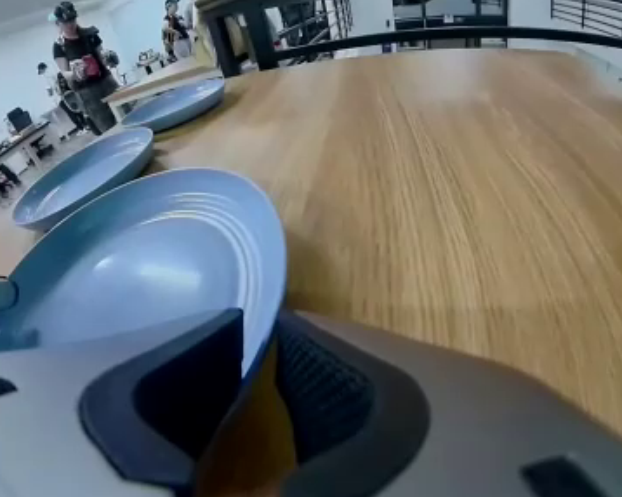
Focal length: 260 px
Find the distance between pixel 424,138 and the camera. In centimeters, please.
~25.2 cm

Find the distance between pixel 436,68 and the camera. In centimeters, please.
~39.5 cm

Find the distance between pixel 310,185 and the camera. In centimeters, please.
~23.0 cm

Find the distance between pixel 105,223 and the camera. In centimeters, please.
~19.2 cm

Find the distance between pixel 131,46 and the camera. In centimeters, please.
~381.8 cm

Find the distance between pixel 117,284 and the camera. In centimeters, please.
~16.4 cm

